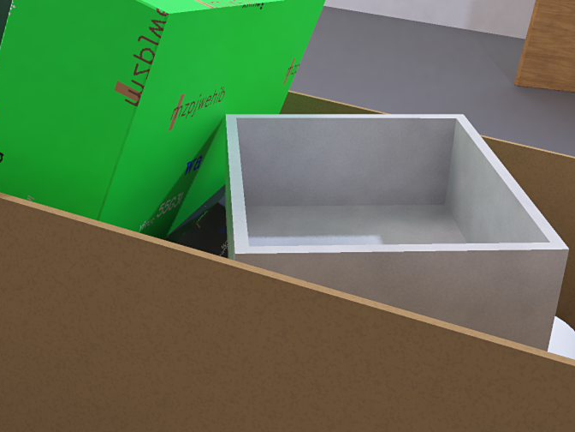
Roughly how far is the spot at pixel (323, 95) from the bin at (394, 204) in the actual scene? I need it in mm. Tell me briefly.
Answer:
That's roughly 1022 millimeters.
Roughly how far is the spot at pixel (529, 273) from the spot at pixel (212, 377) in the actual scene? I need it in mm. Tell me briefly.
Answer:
That's roughly 127 millimeters.
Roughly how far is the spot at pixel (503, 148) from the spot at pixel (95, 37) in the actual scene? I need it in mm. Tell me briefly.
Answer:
That's roughly 294 millimeters.
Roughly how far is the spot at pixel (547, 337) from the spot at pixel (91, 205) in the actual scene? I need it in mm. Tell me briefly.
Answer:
That's roughly 191 millimeters.
